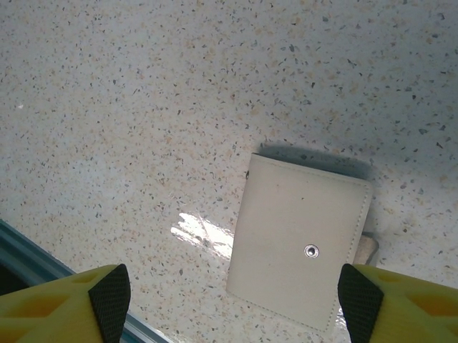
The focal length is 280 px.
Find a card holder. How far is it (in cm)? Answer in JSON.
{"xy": [300, 250], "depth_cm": 18.0}
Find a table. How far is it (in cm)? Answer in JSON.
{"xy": [143, 107], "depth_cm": 23.8}
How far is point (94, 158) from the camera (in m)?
0.262
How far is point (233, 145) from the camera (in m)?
0.210
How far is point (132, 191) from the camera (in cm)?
24.8
